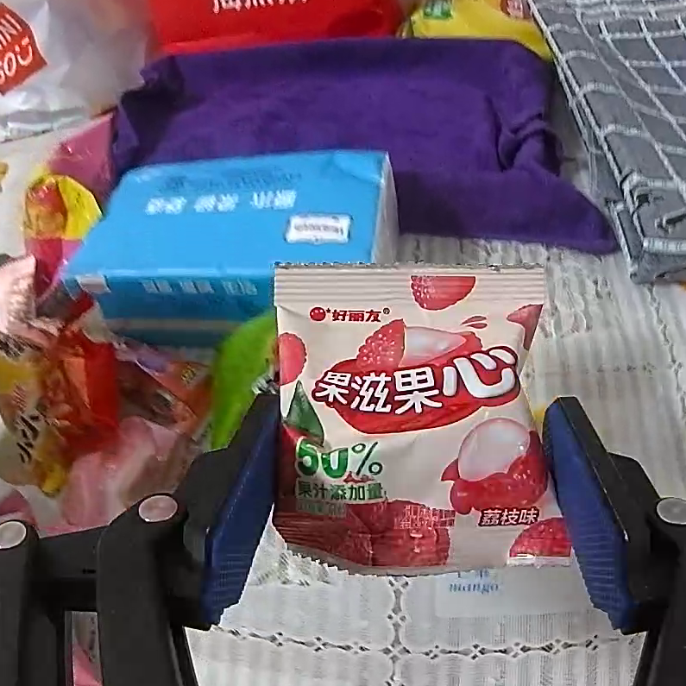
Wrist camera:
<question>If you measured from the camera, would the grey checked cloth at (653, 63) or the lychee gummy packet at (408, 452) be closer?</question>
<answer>lychee gummy packet</answer>
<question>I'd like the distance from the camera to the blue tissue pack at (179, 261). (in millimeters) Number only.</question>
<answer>211</answer>
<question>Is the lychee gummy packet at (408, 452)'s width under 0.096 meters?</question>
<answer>Yes.</answer>
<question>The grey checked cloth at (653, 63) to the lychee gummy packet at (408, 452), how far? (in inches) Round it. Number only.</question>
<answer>16</answer>
